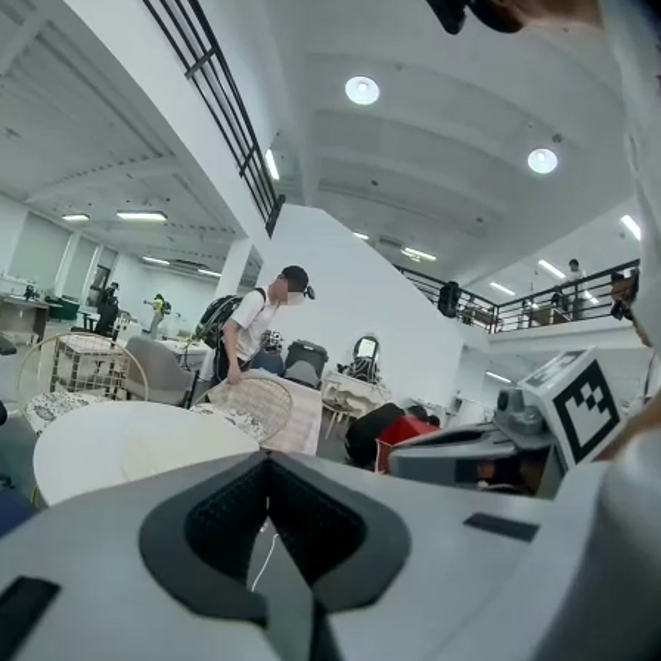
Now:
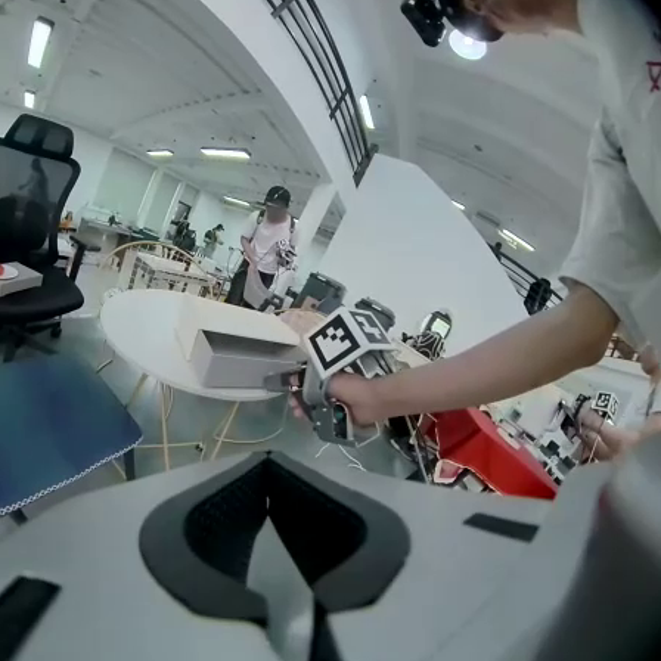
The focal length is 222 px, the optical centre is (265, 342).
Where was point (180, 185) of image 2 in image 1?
[98, 248]
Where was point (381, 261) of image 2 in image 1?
[303, 303]
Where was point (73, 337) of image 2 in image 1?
[1, 445]
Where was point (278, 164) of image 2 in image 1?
[193, 223]
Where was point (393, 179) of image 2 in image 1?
[302, 225]
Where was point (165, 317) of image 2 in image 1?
[106, 451]
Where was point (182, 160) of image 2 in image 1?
[98, 223]
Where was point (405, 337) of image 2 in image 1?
[340, 367]
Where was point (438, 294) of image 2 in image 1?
[360, 319]
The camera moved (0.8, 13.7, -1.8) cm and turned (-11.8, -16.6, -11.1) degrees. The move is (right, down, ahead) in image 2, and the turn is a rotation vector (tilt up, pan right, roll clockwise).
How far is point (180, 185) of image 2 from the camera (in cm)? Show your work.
In image 1: (98, 248)
Lens distortion: too large to triangulate
Estimated depth ≈ 503.4 cm
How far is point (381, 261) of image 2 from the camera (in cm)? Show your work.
In image 1: (303, 303)
Lens distortion: too large to triangulate
Estimated depth ≈ 334.8 cm
